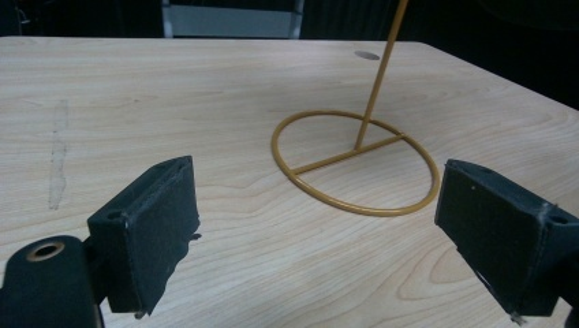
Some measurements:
In the real scene, point (537, 271) and the faint scuff @ (59, 156) are separated by 28 cm, point to point.
The faint scuff @ (59, 156) is at a depth of 22 cm.
The distance between the lens and point (297, 157) is 27 cm.
